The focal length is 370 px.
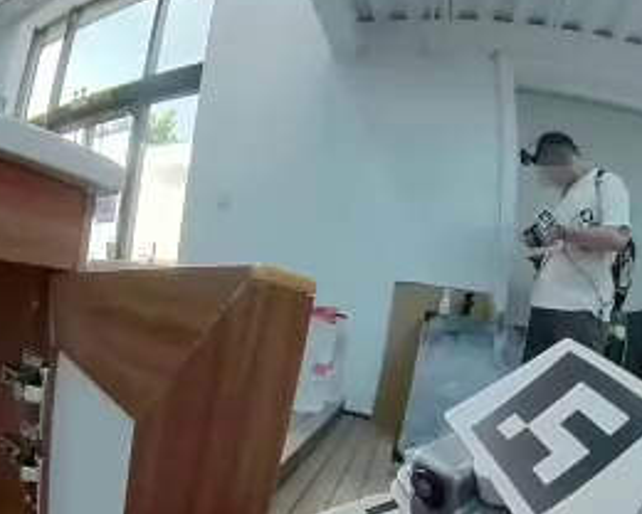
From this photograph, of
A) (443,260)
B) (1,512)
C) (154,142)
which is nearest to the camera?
(1,512)

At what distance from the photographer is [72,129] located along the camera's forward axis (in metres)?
3.929

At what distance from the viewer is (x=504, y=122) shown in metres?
2.648

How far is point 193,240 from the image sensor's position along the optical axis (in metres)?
2.944

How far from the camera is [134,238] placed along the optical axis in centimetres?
346.7

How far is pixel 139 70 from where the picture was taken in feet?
12.601

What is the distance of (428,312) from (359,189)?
1.107 meters

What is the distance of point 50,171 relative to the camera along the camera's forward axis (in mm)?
236

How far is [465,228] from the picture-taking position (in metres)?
2.577

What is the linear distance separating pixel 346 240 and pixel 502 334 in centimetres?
118.9

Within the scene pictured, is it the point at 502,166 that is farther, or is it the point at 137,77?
the point at 137,77

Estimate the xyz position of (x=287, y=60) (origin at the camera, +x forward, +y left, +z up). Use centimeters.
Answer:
(307.2, 19.9, 160.2)

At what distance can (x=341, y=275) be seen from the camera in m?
2.667

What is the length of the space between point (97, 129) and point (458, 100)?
3.591m

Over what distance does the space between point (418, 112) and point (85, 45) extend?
4.266 m

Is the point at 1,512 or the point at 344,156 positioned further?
the point at 344,156

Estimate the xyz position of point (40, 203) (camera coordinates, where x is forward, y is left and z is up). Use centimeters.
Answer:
(23.7, 20.4, 5.3)

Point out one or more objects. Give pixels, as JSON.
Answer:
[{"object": "person", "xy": [564, 248]}]
